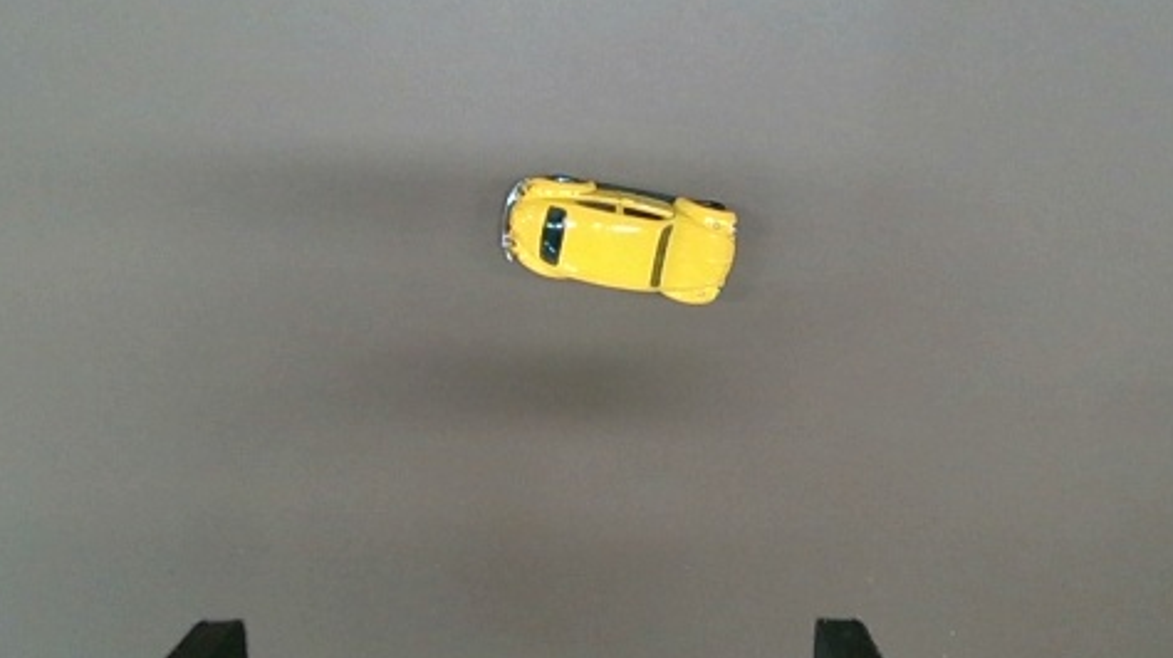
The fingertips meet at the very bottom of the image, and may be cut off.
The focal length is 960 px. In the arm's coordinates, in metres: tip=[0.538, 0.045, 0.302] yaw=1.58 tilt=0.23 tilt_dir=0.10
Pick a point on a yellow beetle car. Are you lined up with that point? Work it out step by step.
Yellow beetle car: at (612, 236)
Spot straight below the gripper: (557, 223)
Error right in the picture ≈ 0.025 m
Error up in the picture ≈ -0.005 m
Picture right, in the arm's axes = (cos(yaw), sin(yaw)) = (cos(1.58), sin(1.58)) = (-0.009, 1.000)
Picture up, in the arm's axes = (-sin(yaw), cos(yaw)) = (-1.000, -0.009)
Move = error right × picture right + error up × picture up = 0.025 × (-0.009, 1.000) + (-0.005) × (-1.000, -0.009) = (0.005, 0.025) m
Goal = tip + move = (0.538, 0.045) + (0.005, 0.025) = (0.543, 0.070) m
Distance to move = √(0.005² + 0.025²) = 0.025 m
Lined up (within 0.02 m)? 0.025 ≥ 0.02, so no
